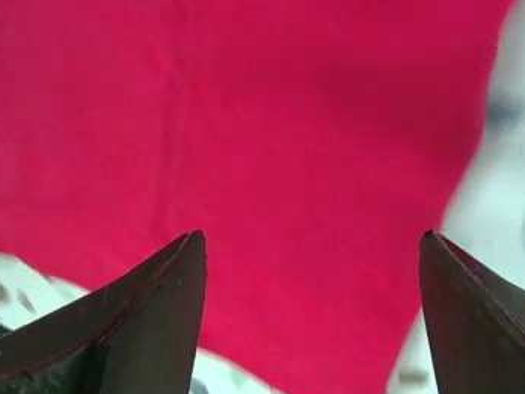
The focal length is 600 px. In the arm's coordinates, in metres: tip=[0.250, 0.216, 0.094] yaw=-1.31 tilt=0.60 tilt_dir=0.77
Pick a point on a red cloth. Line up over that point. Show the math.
Red cloth: at (236, 8)
Spot straight below the gripper: (382, 152)
Error right in the image ≈ -0.056 m
Error up in the image ≈ 0.050 m
Image right, in the arm's axes = (cos(yaw), sin(yaw)) = (cos(-1.31), sin(-1.31)) = (0.258, -0.966)
Image up, in the arm's axes = (-sin(yaw), cos(yaw)) = (0.966, 0.258)
Move = error right × image right + error up × image up = -0.056 × (0.258, -0.966) + 0.050 × (0.966, 0.258) = (0.034, 0.067) m
Target = tip + move = (0.250, 0.216) + (0.034, 0.067) = (0.284, 0.283) m
Distance to move = √(0.034² + 0.067²) = 0.075 m
Lined up before moving (within 0.02 m)? 0.075 ≥ 0.02, so no
